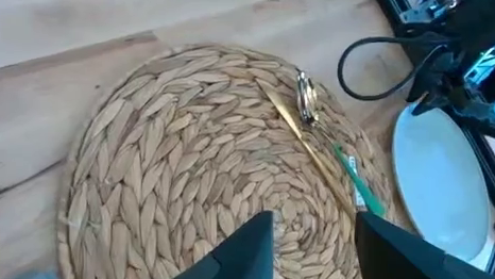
remaining TCP advance to the green handle @ <367, 196> in m? 0.291
How far left or right should I steer the arm to line up with the green handle @ <367, 196> in m? 0.085 to the right
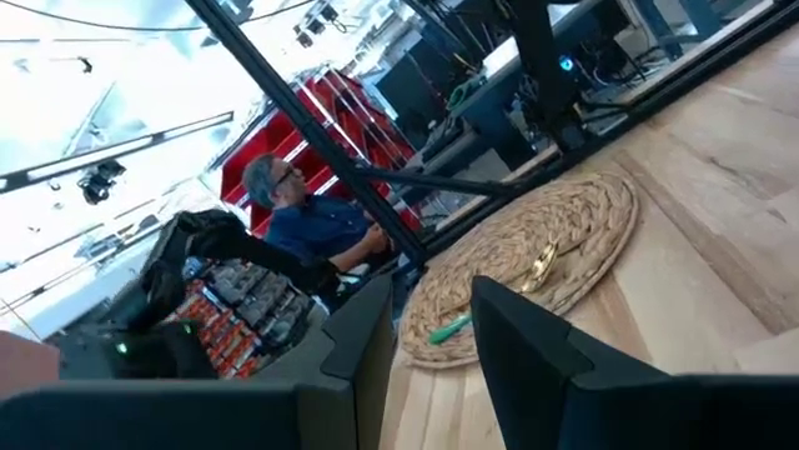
remaining TCP advance to the green handle in m? 0.330
How far left or right should I steer the arm to line up with the green handle in m? 0.052 to the right
